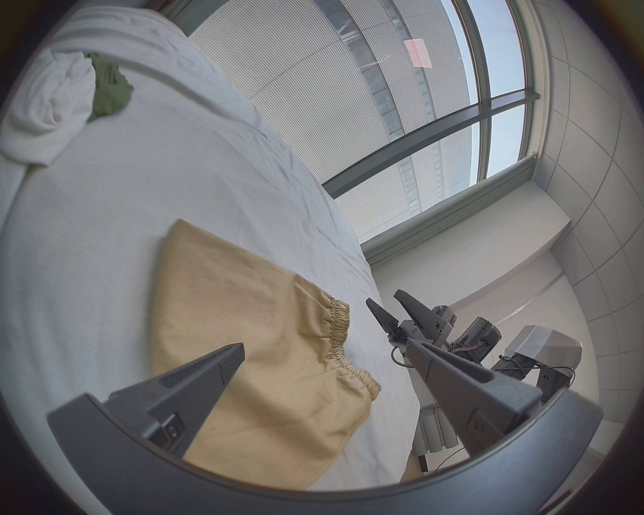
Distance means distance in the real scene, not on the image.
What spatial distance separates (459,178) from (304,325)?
6.689ft

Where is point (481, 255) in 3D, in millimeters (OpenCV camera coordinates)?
(1731, -24, 1480)

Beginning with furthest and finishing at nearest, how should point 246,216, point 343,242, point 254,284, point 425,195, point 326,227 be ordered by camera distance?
point 425,195 > point 343,242 > point 326,227 > point 246,216 > point 254,284

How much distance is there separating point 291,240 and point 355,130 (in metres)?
1.106

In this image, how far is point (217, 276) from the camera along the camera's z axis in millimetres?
136

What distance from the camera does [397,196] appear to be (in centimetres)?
142.8

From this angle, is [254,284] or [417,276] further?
[417,276]

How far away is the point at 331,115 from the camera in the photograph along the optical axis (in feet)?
2.964

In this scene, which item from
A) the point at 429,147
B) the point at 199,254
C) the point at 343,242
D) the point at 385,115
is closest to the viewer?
the point at 199,254

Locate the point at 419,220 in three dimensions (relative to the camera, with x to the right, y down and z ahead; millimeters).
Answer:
(974, -376, 1575)

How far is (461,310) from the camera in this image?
6.395ft

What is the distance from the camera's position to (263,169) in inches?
15.45

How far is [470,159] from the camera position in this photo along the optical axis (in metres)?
1.231

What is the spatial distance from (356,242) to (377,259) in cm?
83.2

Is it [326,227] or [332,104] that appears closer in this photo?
[326,227]

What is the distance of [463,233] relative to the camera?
1646mm

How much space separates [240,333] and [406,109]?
1.528 m

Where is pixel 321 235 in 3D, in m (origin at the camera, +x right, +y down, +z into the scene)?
(-0.003, -0.071, 0.553)

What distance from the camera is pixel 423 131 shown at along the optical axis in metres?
1.020

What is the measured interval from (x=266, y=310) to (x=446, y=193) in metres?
2.028

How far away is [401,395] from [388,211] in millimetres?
1455

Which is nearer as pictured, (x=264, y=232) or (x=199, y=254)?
(x=199, y=254)

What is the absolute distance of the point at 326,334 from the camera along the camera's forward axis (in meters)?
0.233
